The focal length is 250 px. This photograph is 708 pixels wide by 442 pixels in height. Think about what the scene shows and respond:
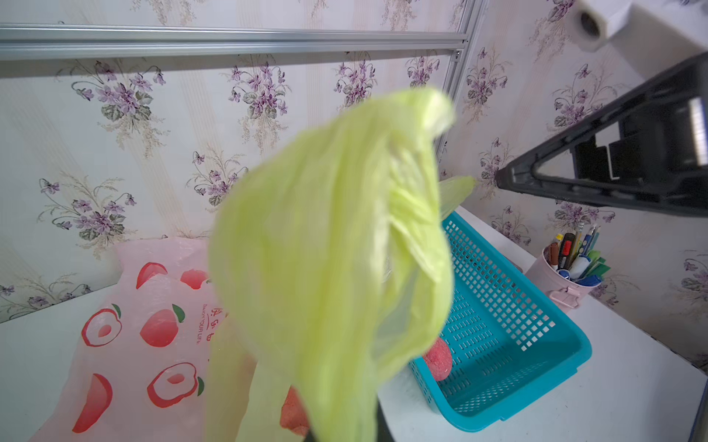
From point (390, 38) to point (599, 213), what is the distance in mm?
599

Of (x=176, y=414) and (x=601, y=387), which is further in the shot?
(x=601, y=387)

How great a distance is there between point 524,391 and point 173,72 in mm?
650

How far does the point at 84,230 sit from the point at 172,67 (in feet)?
0.98

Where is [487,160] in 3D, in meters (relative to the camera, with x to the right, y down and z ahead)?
(0.412, -0.163, 0.743)

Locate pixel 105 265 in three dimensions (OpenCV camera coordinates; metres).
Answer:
(-0.463, 0.083, 0.468)

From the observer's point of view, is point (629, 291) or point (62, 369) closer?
point (62, 369)

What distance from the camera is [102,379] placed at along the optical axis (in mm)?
334

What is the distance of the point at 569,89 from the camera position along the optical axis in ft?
1.81

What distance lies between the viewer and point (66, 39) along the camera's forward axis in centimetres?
29.9

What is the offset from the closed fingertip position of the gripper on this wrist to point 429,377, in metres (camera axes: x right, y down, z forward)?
(0.099, 0.134, 0.212)

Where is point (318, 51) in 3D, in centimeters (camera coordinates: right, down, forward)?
(-6.6, -32.4, 51.5)

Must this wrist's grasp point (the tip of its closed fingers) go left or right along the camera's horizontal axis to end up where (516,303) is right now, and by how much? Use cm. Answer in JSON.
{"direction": "right", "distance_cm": 29.8}

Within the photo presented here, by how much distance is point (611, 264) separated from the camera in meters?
0.57

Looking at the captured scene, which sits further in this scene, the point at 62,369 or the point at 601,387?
the point at 601,387

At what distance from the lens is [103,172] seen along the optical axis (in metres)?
0.40

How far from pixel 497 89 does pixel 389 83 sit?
29.5 centimetres

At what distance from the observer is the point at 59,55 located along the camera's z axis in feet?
0.97

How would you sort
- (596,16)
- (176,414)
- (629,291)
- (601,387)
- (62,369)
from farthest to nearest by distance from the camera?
(629,291)
(601,387)
(62,369)
(176,414)
(596,16)

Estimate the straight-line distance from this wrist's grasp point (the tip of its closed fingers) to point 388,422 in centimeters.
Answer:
34.5

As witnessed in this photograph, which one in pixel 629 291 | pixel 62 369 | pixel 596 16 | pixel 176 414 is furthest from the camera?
pixel 629 291

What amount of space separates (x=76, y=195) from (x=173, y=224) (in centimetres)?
14.2

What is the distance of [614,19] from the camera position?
0.15 m

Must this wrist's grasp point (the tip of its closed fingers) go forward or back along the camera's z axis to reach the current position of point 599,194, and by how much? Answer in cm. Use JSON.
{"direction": "forward", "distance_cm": 8.5}

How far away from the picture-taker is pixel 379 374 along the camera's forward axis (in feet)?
0.26

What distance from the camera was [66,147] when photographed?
36.1cm

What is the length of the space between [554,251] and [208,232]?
714mm
